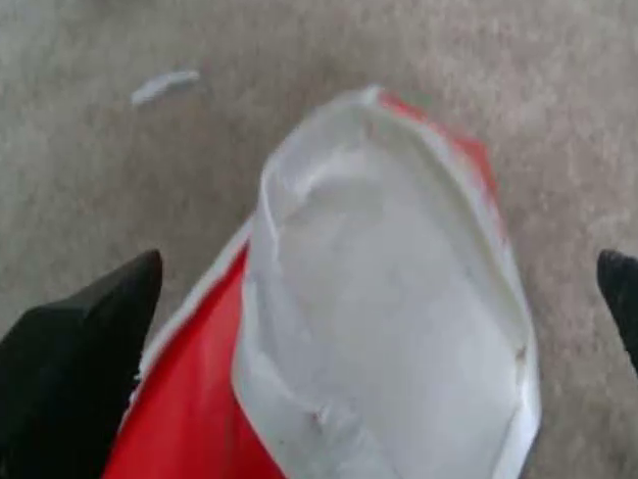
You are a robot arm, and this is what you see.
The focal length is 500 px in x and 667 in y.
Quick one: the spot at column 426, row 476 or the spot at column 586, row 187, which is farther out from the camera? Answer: spot at column 586, row 187
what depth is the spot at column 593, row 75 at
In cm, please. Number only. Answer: 21.6
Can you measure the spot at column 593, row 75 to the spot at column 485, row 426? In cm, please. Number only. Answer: 14.1
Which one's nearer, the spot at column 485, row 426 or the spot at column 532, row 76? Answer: spot at column 485, row 426
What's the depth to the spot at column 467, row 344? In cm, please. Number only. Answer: 14.7
